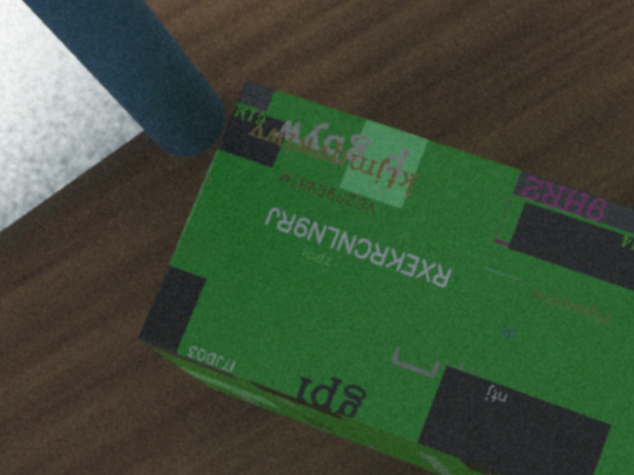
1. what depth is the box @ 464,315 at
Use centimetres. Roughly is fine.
40 centimetres
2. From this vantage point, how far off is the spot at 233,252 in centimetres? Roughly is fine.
42 centimetres
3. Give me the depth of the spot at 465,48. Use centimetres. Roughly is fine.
49 centimetres
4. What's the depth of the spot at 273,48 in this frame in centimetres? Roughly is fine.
50 centimetres
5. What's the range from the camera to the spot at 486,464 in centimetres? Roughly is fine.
39 centimetres
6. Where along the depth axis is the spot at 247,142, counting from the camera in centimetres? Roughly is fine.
42 centimetres
